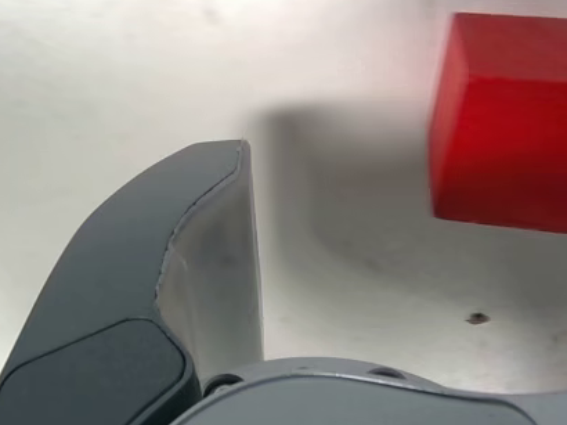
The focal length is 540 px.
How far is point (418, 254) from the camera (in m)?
0.198
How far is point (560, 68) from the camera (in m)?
0.117
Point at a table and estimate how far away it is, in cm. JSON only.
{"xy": [13, 43], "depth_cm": 17.9}
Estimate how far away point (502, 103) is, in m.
0.117
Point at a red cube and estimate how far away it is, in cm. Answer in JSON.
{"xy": [537, 119], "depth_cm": 11.8}
